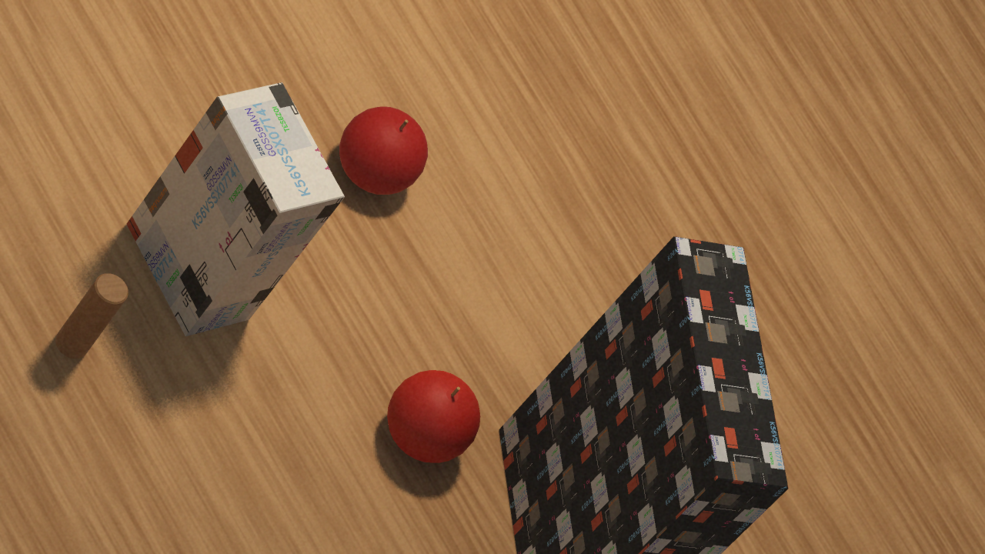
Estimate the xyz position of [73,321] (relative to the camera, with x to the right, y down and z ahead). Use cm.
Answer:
(-28.9, 3.1, 282.5)

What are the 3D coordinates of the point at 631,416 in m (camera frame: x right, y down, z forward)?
(0.095, 0.096, 2.809)

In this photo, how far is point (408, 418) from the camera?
2901mm

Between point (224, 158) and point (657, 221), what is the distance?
472 mm

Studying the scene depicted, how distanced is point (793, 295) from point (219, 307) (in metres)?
0.528

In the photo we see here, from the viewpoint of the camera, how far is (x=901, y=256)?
327.2cm

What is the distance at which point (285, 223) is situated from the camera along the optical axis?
280.5 cm

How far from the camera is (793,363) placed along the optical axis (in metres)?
3.157

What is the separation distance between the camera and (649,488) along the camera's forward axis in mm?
2773

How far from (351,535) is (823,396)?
0.457 metres

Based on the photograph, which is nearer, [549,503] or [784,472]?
[784,472]

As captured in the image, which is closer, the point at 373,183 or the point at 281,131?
the point at 281,131

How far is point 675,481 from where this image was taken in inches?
107.93

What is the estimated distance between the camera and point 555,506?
113.88 inches

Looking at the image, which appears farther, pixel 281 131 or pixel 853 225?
pixel 853 225

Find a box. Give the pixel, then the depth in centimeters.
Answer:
(235, 208), 282.3 centimeters

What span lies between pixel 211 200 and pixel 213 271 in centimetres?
5.2

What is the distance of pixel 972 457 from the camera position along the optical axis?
3190mm
